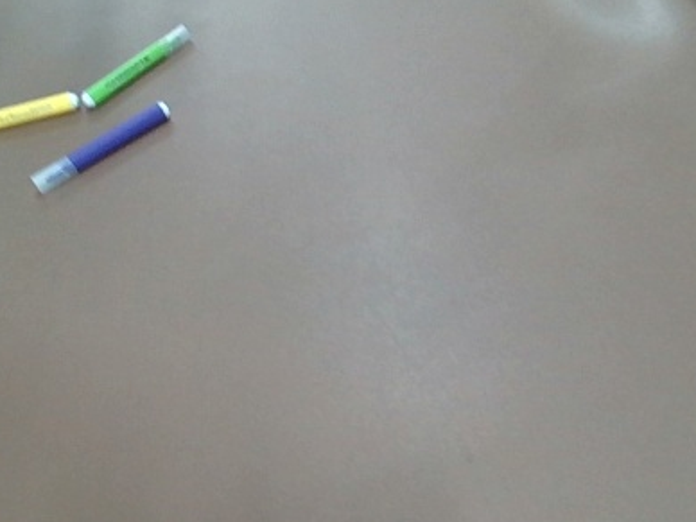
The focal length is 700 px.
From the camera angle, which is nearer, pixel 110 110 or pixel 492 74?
pixel 492 74

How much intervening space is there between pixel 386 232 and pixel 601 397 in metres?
0.181

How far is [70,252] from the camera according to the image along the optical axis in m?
0.521

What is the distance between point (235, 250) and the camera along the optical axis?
492 millimetres

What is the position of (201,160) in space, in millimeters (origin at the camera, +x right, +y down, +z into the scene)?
(-120, -81, 572)

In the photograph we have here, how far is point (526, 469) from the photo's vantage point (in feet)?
1.134

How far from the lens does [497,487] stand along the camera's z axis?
0.341 meters

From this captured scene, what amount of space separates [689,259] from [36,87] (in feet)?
2.029

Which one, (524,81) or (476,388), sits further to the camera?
(524,81)

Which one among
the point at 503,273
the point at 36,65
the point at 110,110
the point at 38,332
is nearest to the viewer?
the point at 503,273

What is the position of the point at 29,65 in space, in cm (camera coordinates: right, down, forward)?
(-33.7, -20.6, 74.0)

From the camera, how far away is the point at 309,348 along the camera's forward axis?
1.383ft

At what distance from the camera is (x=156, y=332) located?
450 mm

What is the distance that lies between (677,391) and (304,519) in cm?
20.5

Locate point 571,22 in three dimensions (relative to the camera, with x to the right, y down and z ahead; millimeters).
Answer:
(193, -205, 618)

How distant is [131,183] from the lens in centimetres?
56.7

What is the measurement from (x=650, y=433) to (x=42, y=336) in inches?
15.04

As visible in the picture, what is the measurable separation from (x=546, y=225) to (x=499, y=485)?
0.187 meters

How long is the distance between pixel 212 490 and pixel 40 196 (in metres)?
0.332

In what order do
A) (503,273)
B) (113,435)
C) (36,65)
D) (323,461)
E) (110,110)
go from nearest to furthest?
(323,461), (113,435), (503,273), (110,110), (36,65)

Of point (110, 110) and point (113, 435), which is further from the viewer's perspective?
point (110, 110)

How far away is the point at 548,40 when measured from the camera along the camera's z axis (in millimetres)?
605

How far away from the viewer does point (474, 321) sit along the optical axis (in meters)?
0.414
